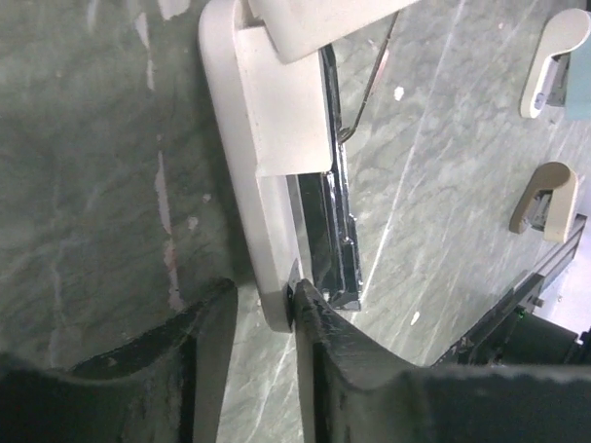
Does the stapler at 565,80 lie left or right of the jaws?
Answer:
From what I can see, right.
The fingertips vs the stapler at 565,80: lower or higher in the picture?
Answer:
The fingertips are lower in the picture.
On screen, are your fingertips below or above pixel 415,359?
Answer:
The fingertips appear above pixel 415,359 in the camera image.
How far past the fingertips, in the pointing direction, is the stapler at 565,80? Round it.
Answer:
It's 0.17 meters.
